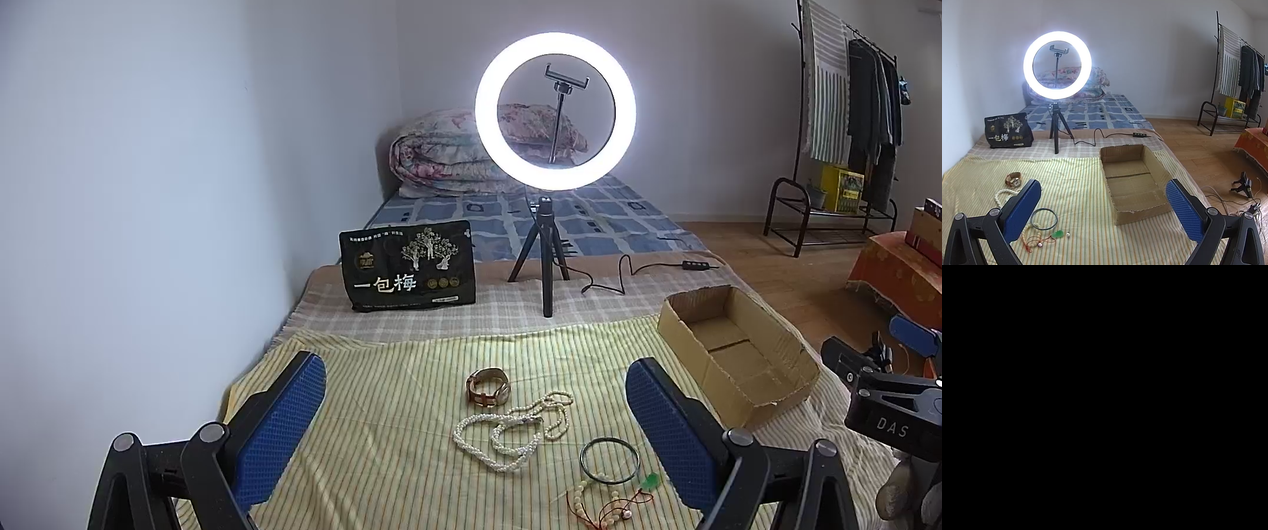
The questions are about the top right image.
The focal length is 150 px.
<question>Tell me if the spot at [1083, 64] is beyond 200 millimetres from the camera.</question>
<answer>Yes.</answer>
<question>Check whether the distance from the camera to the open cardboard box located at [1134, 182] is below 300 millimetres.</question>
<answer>No.</answer>
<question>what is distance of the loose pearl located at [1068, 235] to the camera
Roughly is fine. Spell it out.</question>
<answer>Two hundred sixty-five millimetres.</answer>
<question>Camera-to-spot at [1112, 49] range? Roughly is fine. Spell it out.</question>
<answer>One thousand five hundred forty millimetres.</answer>
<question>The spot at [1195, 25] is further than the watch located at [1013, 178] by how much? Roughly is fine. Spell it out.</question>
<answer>Nine hundred sixty-six millimetres.</answer>
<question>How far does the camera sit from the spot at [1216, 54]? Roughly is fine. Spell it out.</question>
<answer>One thousand five hundred fifty millimetres.</answer>
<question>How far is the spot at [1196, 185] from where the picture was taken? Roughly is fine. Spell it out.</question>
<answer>Four hundred twenty-two millimetres.</answer>
